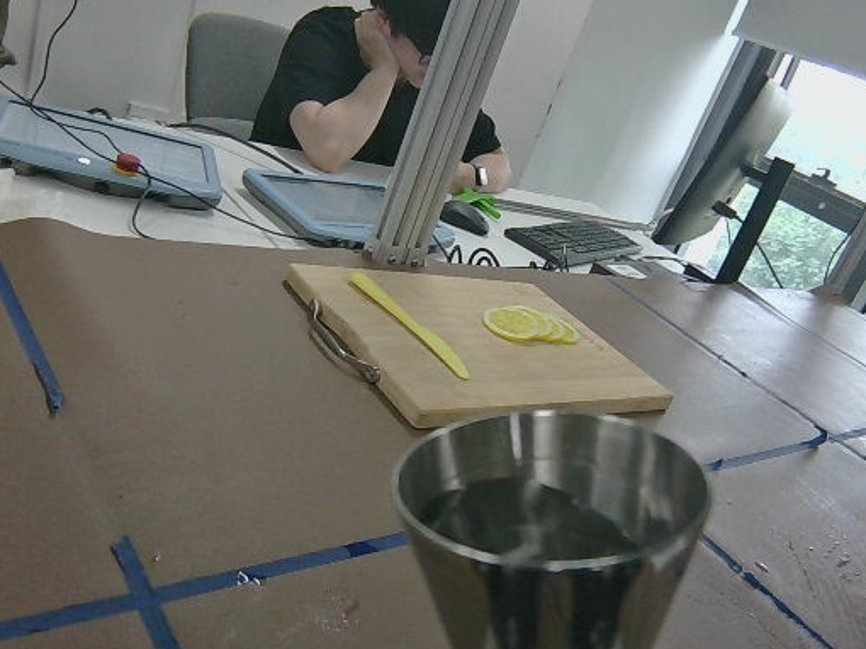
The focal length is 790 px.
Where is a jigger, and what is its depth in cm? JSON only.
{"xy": [551, 568], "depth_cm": 18.1}
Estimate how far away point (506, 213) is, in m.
1.723
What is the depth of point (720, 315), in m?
1.235
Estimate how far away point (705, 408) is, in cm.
85.8
